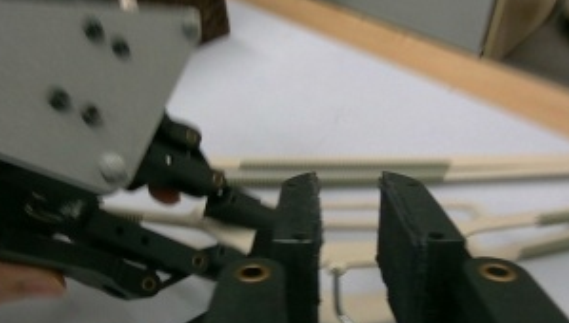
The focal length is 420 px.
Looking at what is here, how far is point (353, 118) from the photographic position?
33.4 centimetres

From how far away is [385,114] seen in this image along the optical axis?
1.097ft

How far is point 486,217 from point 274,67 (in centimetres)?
24.0

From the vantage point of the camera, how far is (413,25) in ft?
4.977

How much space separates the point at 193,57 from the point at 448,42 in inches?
50.09

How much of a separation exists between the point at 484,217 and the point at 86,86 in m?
0.224

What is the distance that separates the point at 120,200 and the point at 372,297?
0.589ft

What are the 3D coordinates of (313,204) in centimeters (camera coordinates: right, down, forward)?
(0.7, 1.0, 9.3)

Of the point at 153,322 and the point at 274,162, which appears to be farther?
the point at 274,162

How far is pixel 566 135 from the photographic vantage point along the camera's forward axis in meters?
0.326

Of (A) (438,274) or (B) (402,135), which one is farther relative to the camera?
(B) (402,135)

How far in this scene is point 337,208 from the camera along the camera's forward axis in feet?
0.876

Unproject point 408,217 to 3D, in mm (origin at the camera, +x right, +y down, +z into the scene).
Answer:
(25, 12, 83)

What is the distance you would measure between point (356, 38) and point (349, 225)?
0.282m

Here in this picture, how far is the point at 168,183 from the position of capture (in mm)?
187

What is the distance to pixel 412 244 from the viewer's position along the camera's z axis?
0.076m

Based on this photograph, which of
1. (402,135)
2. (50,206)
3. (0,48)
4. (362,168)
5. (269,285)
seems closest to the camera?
(269,285)

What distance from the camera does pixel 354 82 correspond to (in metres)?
0.371

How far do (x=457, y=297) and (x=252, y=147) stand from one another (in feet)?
0.840

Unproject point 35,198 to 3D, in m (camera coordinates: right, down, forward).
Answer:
(-0.080, 0.012, 0.138)

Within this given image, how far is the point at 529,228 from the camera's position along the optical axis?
23.8 centimetres

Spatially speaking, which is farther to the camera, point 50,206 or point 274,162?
point 274,162

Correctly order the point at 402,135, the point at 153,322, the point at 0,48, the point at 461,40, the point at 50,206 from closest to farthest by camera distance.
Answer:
the point at 0,48 < the point at 50,206 < the point at 153,322 < the point at 402,135 < the point at 461,40
